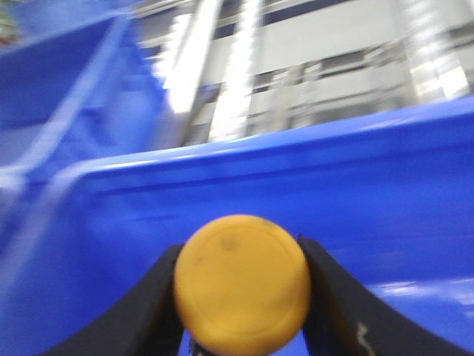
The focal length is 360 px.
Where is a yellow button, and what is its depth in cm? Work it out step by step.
Location: (242, 285)
Edge pixels: (174, 285), (309, 285)
Apparent size = 309 - 174 = 135 px
Actual size ≈ 3.5 cm
Depth = focal length × actual size / apparent size = 360 × 3.5 / 135 = 9.3 cm
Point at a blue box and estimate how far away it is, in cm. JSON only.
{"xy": [378, 185], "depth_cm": 29.7}
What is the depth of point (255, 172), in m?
0.30
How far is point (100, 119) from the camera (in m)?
0.46
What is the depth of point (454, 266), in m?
0.33
